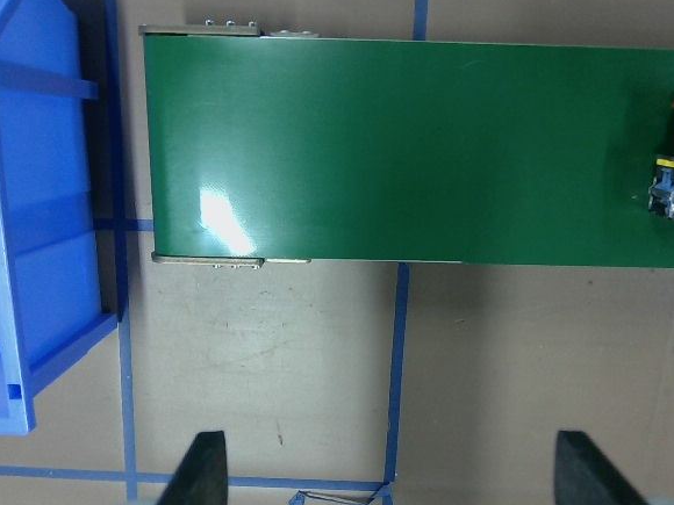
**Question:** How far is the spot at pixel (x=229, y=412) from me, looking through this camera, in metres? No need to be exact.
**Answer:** 0.49

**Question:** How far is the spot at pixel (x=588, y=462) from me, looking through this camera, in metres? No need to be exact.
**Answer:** 0.12

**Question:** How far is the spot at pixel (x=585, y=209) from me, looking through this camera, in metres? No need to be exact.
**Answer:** 0.37

